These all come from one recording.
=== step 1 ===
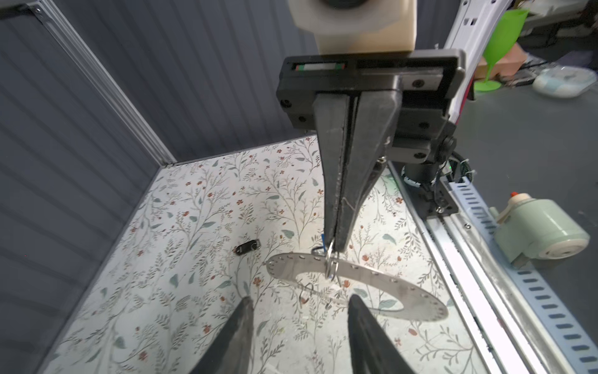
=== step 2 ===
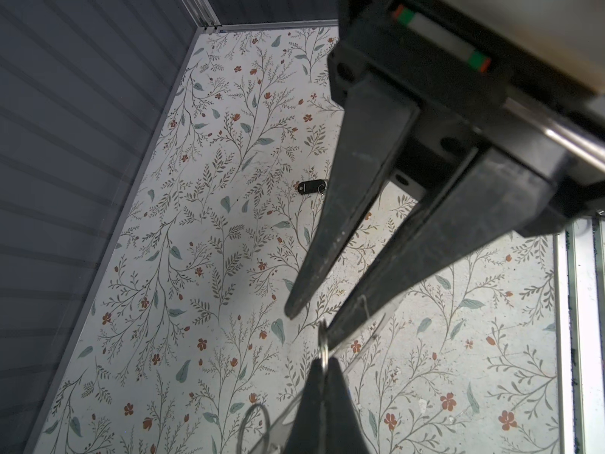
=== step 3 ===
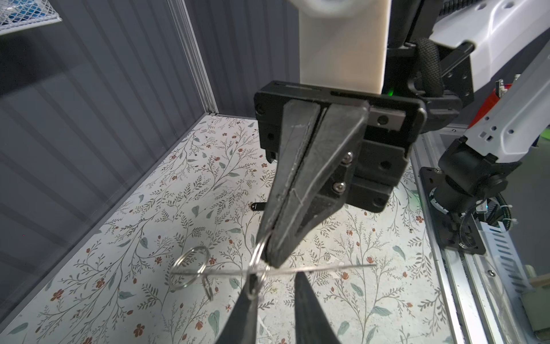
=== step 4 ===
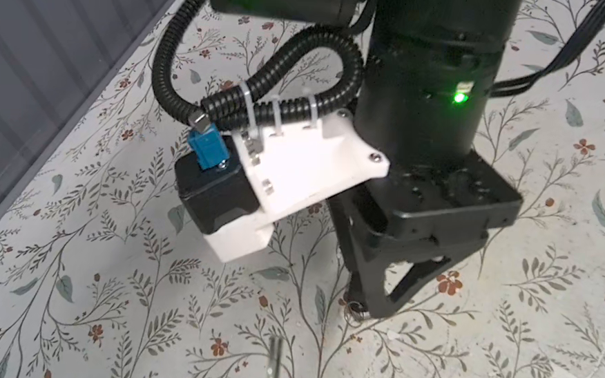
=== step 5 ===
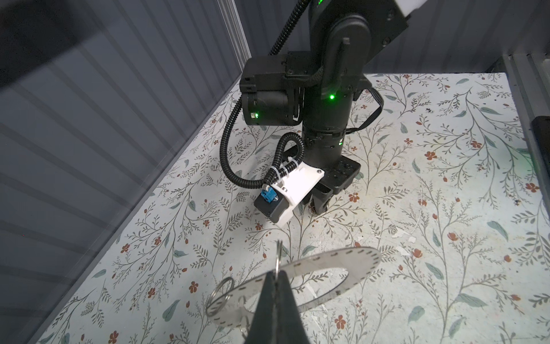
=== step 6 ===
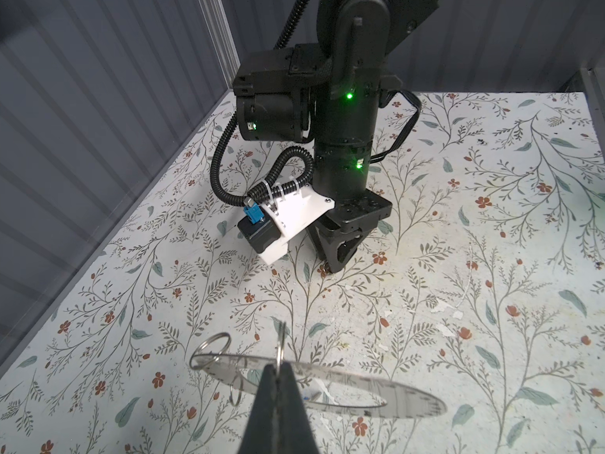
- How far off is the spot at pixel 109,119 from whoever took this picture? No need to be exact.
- 0.45 metres
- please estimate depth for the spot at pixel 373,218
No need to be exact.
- 0.27 metres
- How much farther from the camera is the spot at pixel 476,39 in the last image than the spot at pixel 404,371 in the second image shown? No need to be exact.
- 0.21 metres
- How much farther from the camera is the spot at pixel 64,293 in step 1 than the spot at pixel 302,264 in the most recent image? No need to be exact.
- 0.08 metres
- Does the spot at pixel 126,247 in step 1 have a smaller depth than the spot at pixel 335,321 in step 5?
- no
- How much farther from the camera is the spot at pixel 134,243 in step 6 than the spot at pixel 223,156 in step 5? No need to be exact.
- 0.20 metres
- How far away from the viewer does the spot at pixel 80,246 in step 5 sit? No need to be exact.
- 0.41 metres
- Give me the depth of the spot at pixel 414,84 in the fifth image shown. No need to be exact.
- 0.47 metres
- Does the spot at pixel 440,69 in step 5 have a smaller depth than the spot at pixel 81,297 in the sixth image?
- no
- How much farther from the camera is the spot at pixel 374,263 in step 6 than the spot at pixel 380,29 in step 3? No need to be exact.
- 0.26 metres
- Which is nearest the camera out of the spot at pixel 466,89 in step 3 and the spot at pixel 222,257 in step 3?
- the spot at pixel 466,89 in step 3
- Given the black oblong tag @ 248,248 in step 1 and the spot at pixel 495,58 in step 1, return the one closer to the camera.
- the black oblong tag @ 248,248 in step 1
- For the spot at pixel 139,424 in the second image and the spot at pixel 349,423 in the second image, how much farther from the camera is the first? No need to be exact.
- 0.34 metres
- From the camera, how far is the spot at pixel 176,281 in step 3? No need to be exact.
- 0.36 metres
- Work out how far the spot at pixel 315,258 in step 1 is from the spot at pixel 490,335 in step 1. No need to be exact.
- 0.33 metres
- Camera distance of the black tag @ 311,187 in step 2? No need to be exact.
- 0.43 metres
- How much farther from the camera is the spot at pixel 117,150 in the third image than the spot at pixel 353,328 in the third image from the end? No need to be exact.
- 0.16 metres
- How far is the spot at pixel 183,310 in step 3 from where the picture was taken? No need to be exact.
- 0.33 metres
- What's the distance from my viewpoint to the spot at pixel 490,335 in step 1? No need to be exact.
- 0.28 metres
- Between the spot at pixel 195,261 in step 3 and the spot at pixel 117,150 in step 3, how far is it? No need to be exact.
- 0.36 metres
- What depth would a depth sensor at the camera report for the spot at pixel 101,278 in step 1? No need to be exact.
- 0.48 metres
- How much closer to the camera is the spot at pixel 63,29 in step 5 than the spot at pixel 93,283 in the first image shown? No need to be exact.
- 0.15 metres
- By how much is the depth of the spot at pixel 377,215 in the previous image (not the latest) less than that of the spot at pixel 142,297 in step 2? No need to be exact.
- 0.14 metres
